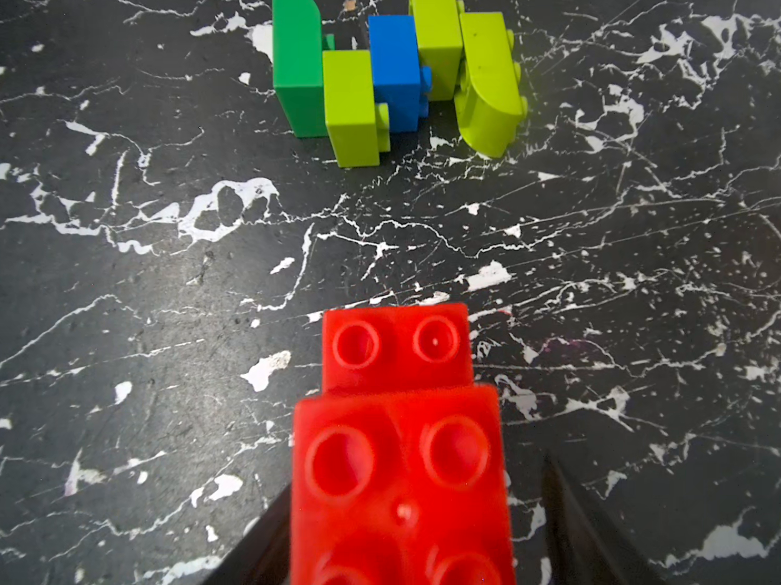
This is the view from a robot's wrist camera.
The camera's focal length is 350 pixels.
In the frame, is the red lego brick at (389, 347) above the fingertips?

yes

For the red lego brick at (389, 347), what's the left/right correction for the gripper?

0.4 inches to the left

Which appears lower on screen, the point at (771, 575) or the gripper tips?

the point at (771, 575)

